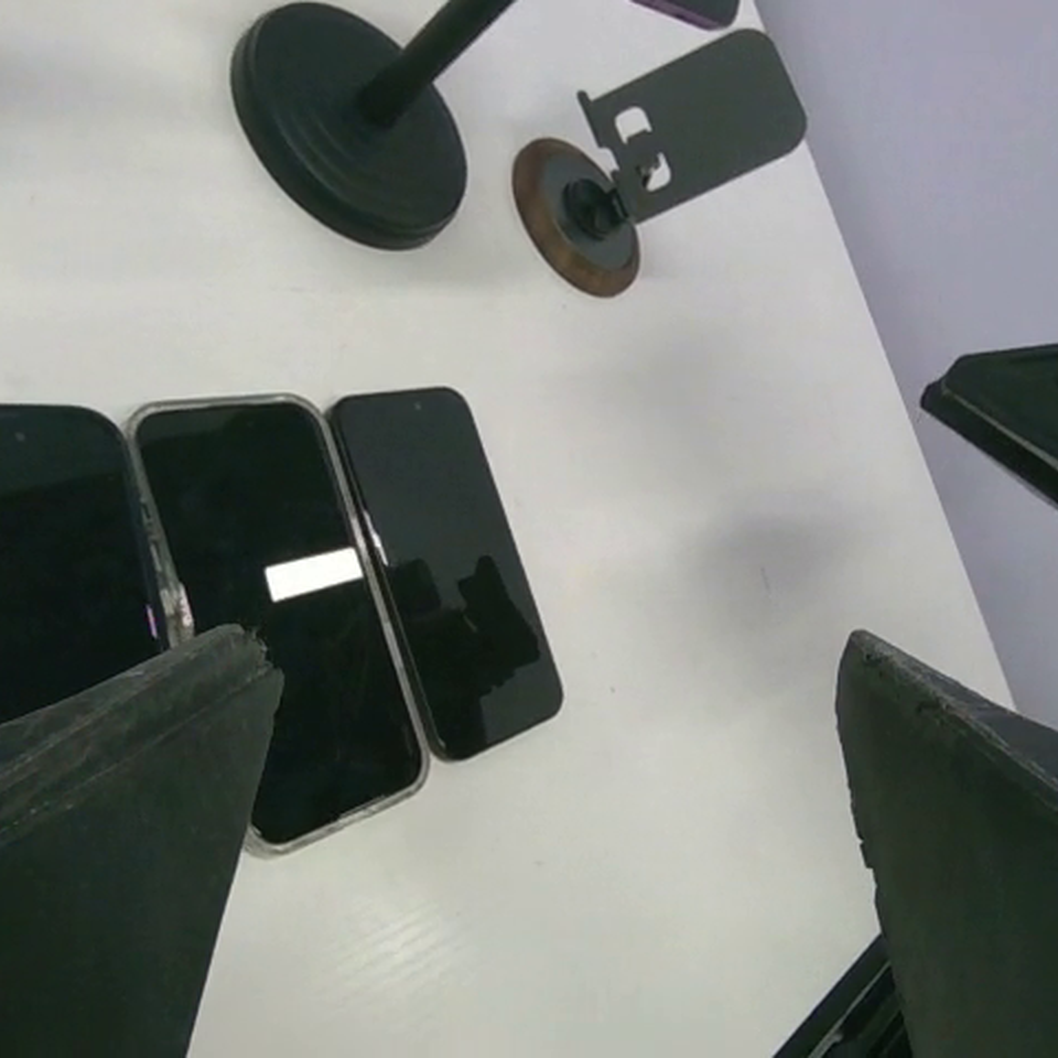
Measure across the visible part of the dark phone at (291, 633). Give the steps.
Actual size ≈ 14.7 cm
Endpoints: (220, 404), (349, 816)
Size in pixels = √((349 − 220)² + (816 − 404)²) = 432 px
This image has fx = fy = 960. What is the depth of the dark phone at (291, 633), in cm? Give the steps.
Distance = focal length × actual size / size in pixels = 960 × 14.7 / 432 = 32.7 cm
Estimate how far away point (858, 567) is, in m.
0.649
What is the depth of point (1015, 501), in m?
0.787
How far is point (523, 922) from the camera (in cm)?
36.7
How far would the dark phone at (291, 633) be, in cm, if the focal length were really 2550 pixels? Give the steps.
Distance = focal length × actual size / size in pixels = 2550 × 14.7 / 432 = 86.8 cm
